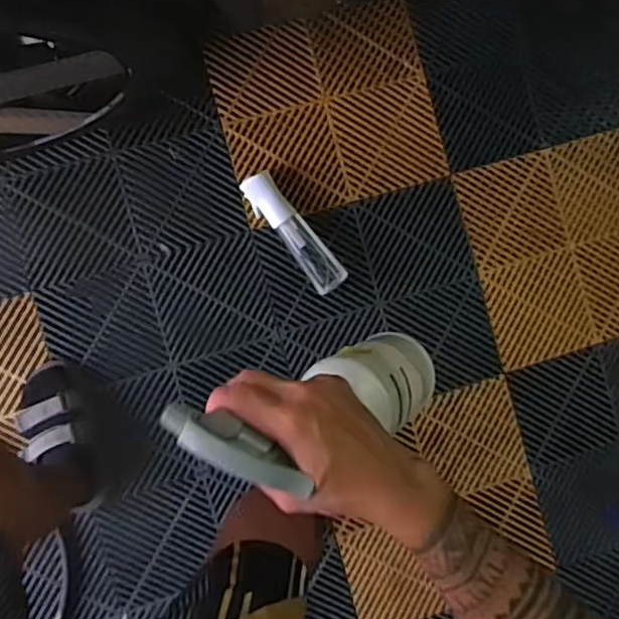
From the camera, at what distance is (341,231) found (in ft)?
4.016

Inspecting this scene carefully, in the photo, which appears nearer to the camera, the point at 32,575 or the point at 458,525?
the point at 458,525

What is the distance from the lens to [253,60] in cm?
115.8

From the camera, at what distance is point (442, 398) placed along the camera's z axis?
1307 millimetres

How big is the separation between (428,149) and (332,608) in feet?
3.007

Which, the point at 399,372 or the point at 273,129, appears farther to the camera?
the point at 273,129

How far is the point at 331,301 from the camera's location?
1229 mm

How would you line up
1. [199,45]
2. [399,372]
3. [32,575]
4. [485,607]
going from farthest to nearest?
[32,575] → [199,45] → [399,372] → [485,607]

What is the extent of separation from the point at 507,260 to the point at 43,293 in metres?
0.898

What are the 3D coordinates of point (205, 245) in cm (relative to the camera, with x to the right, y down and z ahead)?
(-19.6, -12.5, 118.5)

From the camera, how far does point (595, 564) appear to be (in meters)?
1.398

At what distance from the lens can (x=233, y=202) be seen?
46.60 inches

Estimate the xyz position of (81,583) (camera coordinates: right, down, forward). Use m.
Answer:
(-0.417, 0.491, 1.213)

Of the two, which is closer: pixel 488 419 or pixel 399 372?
pixel 399 372

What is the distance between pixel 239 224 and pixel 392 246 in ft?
0.996

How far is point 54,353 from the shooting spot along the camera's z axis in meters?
1.157

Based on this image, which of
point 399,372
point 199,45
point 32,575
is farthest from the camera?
point 32,575

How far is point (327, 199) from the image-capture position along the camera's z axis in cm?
121.7

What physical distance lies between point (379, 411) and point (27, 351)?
33.63 inches

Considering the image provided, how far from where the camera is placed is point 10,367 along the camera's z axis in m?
1.148

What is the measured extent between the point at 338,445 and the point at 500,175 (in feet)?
3.325

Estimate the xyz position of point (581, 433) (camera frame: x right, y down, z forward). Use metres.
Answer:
(0.555, 0.246, 1.349)

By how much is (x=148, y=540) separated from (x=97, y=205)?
630 mm
